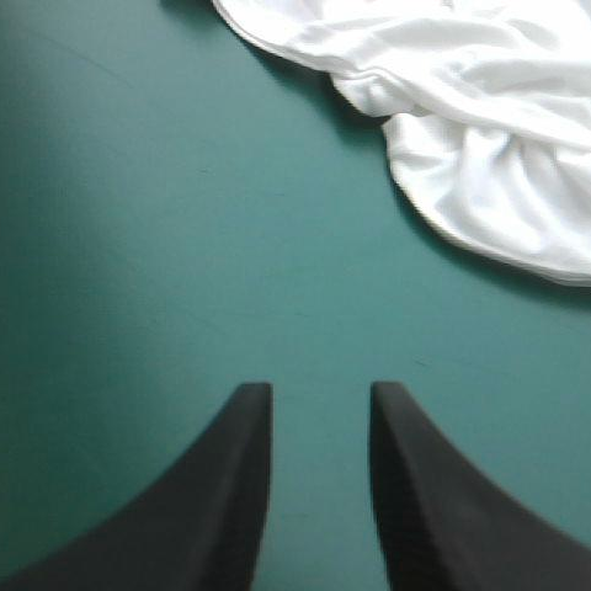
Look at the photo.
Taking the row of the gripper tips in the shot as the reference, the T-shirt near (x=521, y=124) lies above it.
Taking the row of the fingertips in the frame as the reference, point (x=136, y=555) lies below it.
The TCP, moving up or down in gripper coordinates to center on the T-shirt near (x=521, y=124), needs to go 3 cm up.
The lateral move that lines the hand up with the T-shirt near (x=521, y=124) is 11 cm to the right.
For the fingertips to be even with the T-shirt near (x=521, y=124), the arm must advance 22 cm.
